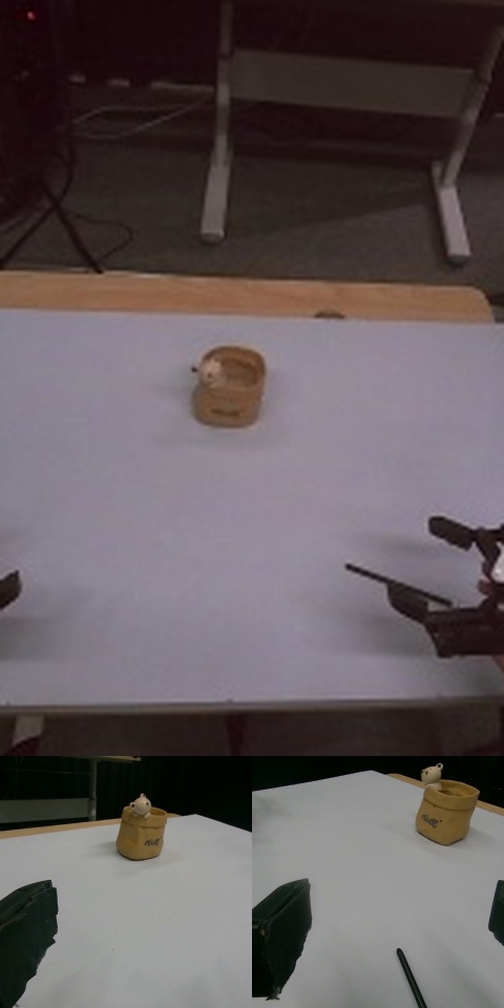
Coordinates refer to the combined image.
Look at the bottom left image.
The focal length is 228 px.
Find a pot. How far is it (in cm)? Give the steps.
Location: (142, 835)
Edges: (118, 833), (163, 833)
Size in the image = 163 - 118 = 45 px
Real size ≈ 7.7 cm
Depth = focal length * real size / size in the image = 228 * 7.7 / 45 = 39.0 cm
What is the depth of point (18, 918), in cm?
6.6
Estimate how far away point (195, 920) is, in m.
0.27
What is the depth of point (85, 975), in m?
0.18
